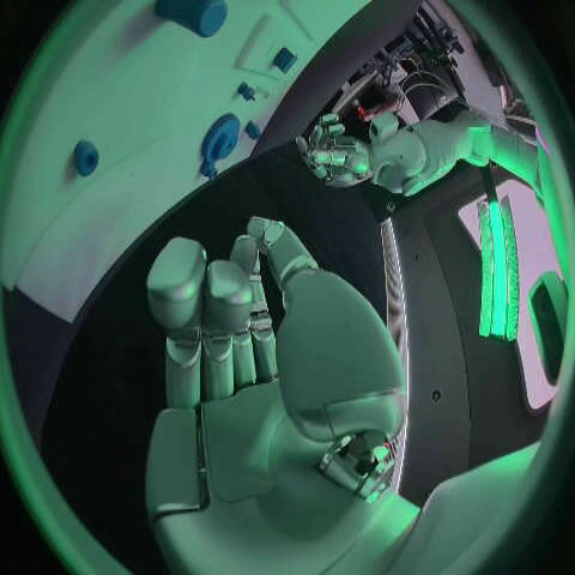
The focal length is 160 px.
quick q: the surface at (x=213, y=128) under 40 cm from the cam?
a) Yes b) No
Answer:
a
